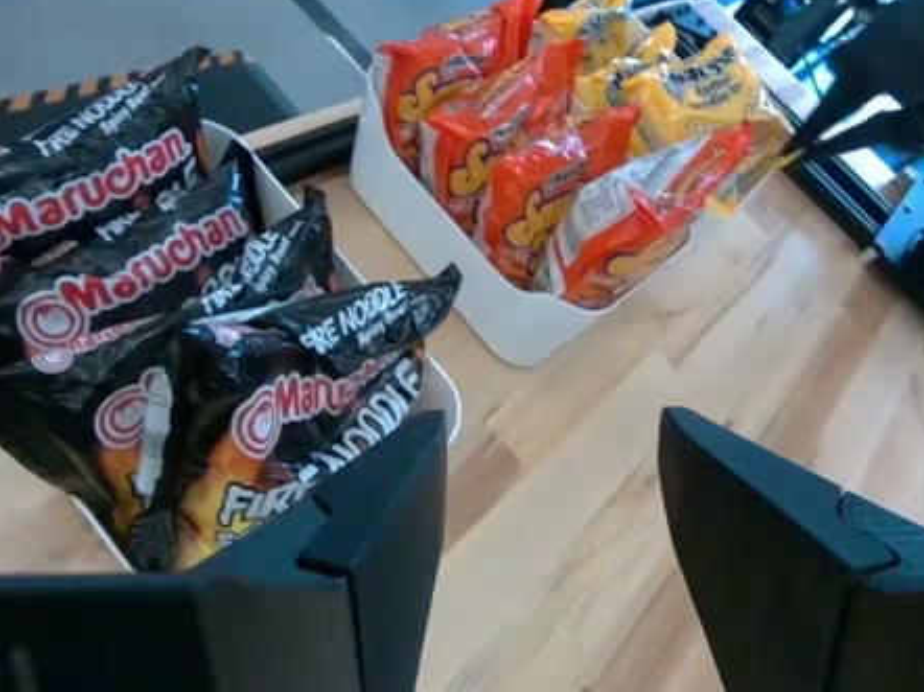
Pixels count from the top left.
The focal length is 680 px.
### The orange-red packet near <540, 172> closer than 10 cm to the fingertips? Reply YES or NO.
NO

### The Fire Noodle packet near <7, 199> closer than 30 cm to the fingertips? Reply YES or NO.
YES

